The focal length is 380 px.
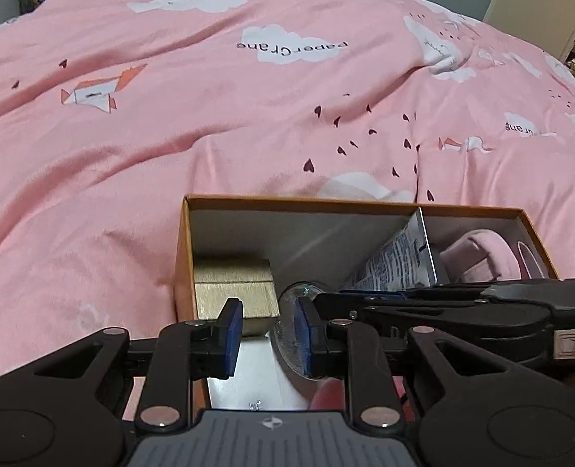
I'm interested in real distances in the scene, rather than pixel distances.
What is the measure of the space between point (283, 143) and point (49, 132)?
23.0cm

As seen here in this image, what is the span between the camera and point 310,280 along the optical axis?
0.304m

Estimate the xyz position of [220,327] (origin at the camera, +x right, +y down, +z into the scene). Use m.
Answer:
(-0.020, 0.028, 0.108)

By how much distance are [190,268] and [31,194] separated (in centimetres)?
17.8

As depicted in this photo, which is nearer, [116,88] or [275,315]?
[275,315]

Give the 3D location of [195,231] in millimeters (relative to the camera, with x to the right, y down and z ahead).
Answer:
(-55, -1, 222)

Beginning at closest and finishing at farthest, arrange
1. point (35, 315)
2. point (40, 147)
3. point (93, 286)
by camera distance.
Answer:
point (35, 315) → point (93, 286) → point (40, 147)

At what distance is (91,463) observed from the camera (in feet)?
0.146

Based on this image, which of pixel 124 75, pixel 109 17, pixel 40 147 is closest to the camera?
pixel 40 147

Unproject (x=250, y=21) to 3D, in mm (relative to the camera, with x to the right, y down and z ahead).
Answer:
(-59, -348, 547)

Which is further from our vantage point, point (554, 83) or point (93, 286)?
point (554, 83)

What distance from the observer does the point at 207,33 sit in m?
0.512

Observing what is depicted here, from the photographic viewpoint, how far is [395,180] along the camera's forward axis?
0.393 m

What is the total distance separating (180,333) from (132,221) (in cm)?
17.3

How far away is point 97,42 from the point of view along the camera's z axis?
424mm

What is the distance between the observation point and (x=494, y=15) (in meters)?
1.608

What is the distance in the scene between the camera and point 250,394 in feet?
0.758

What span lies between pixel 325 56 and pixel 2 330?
520 millimetres

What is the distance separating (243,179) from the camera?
327 millimetres

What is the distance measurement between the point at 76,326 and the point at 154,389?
15.4 cm

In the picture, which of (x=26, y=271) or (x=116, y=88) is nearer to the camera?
(x=26, y=271)

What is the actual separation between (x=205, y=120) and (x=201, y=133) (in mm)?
23

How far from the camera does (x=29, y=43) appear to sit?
39.4 cm
